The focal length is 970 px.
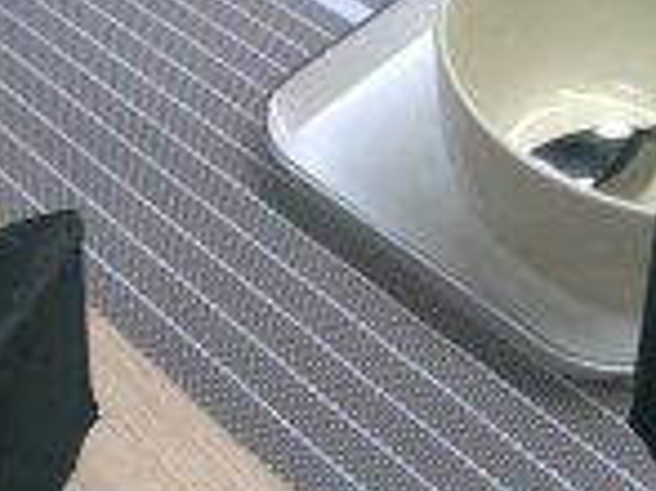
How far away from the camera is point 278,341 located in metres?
0.28

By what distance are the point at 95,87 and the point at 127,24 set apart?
3.6 cm

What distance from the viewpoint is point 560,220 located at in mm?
241

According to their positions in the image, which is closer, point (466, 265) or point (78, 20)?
point (466, 265)

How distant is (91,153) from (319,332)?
10.3cm

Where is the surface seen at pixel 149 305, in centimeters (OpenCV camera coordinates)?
(-5.3, 1.8, 28.4)

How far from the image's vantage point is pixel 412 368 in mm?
275

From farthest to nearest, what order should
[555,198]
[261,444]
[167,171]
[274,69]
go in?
[274,69] > [167,171] > [261,444] > [555,198]

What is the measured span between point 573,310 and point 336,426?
0.08 metres

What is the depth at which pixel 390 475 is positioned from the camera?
10.01 inches

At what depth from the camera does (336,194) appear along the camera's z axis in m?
0.29

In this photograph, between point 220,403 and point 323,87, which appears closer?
point 220,403

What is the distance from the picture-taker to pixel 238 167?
1.049 ft

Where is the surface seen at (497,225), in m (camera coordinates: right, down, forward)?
(0.047, -0.006, 0.271)

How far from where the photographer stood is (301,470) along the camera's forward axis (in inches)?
10.02

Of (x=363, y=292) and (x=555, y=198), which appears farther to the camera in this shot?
(x=363, y=292)

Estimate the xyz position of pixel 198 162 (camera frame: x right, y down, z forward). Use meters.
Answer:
(-0.043, -0.028, 0.320)

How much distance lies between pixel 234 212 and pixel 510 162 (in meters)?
0.10

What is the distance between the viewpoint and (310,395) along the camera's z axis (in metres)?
0.27

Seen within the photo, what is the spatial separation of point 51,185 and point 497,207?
0.475 ft

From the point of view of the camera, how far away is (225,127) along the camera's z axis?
1.084 ft

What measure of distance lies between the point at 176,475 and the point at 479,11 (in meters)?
0.16

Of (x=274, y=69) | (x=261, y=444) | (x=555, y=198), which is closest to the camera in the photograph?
(x=555, y=198)
